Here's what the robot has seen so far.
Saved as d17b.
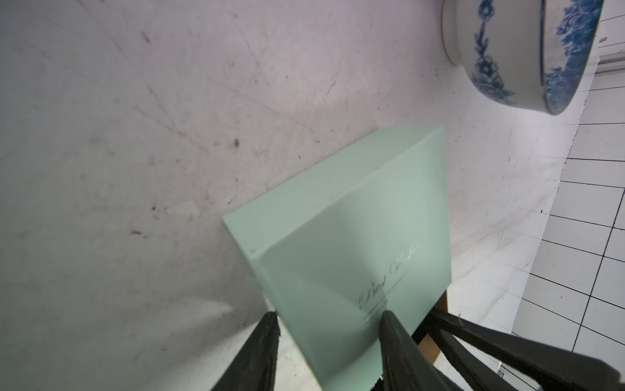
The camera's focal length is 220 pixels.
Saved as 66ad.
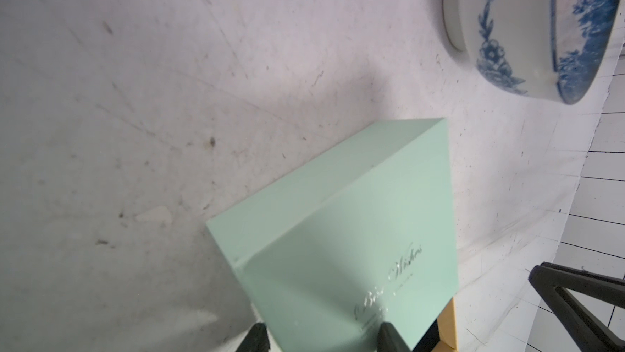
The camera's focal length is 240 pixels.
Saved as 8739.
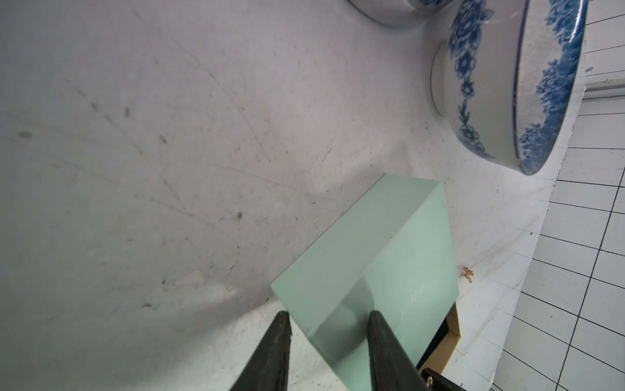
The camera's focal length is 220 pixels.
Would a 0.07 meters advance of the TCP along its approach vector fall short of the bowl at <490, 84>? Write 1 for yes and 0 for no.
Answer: 0
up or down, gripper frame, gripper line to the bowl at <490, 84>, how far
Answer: up 0.085 meters
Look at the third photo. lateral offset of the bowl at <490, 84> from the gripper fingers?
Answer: right 0.077 meters
